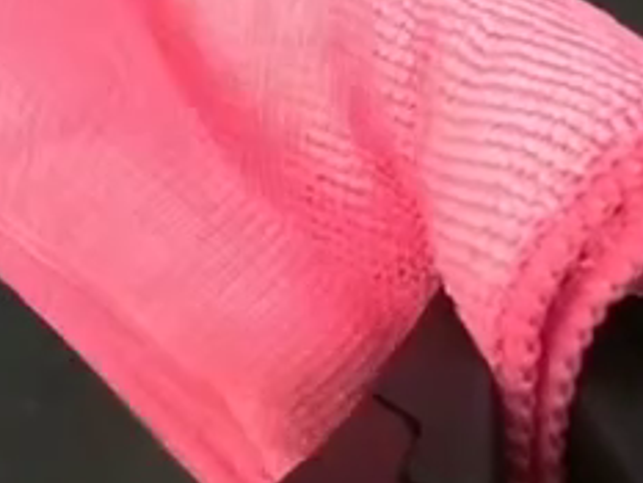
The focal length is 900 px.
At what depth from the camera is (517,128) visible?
0.093m

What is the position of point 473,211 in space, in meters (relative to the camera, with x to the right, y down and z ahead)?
(0.016, -0.003, 0.094)

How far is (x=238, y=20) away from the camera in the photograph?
0.438 ft

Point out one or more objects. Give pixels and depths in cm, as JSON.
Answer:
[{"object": "cloth", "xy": [224, 191], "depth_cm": 13.0}]

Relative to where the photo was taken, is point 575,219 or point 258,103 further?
point 258,103

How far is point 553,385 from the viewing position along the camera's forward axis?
0.266 feet

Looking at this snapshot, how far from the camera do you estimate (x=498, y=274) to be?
0.292 ft

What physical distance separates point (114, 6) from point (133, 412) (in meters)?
0.063

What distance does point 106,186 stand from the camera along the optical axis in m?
0.136

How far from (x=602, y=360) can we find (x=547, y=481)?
0.012 m

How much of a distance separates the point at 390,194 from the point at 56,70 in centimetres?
6.1

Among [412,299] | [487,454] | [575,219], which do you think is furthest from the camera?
[412,299]

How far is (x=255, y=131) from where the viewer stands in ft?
0.424

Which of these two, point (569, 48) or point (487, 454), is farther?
point (569, 48)

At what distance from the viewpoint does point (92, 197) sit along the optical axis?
0.446 feet

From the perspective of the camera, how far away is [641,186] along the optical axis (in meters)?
0.087

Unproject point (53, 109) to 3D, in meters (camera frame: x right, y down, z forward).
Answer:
(-0.041, -0.021, 0.141)

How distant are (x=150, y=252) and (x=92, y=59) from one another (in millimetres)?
34
